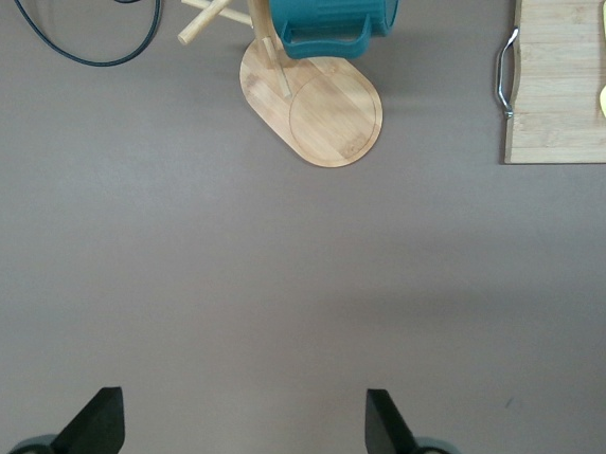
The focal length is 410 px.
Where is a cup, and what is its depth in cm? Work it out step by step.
Position in the image: (336, 22)
Endpoints: (275, 29), (390, 29)
Span in the image = 390 - 275 = 115 px
Physical span ≈ 10.0 cm
Depth = focal length · physical span / span in the image = 410 · 10.0 / 115 = 35.7 cm
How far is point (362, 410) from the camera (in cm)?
63.8
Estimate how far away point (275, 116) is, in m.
0.574
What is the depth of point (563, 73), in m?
0.542
